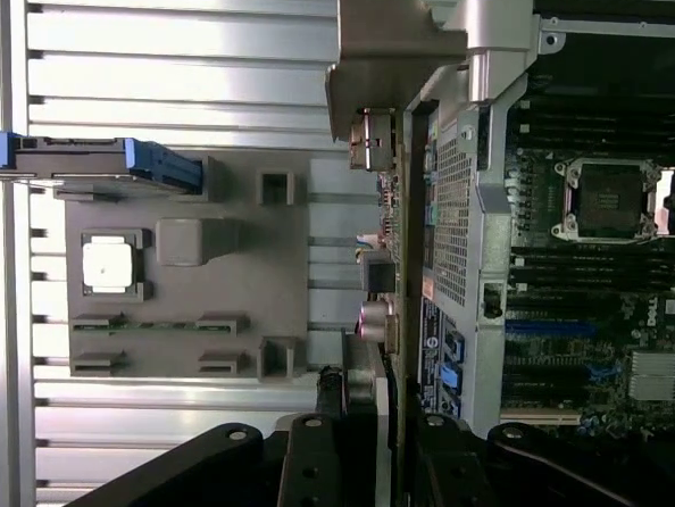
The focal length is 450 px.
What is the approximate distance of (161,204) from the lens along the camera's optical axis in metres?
0.403

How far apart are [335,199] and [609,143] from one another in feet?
0.815

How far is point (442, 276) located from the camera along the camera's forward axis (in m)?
0.331

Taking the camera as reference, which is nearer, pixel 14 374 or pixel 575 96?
pixel 575 96

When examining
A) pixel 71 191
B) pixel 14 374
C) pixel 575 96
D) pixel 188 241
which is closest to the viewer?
pixel 188 241

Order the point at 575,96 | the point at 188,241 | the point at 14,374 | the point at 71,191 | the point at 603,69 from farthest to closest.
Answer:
the point at 14,374 > the point at 575,96 > the point at 71,191 > the point at 603,69 > the point at 188,241

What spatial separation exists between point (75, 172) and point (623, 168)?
1.398 feet

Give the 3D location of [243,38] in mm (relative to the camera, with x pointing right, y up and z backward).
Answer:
(-84, 193, -400)

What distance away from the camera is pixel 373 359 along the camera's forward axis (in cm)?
12.8

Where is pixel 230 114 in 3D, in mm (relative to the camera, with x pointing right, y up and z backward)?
(-97, 126, -405)

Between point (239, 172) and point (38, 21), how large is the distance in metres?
0.225

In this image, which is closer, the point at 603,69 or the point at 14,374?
the point at 603,69

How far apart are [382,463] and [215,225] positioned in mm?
235

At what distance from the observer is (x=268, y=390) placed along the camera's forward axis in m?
0.421

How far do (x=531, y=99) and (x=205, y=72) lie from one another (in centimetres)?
28.9

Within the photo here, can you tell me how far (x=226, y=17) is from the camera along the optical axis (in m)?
0.399

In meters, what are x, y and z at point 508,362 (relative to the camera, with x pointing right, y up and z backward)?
(0.156, -0.099, -0.404)

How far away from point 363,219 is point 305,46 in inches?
6.48

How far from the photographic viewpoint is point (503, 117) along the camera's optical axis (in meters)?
0.256

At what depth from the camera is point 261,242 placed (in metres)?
0.408

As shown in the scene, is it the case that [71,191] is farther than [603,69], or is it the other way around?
[71,191]

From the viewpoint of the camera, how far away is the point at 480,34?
0.240 metres

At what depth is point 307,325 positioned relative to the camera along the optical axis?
0.419 m
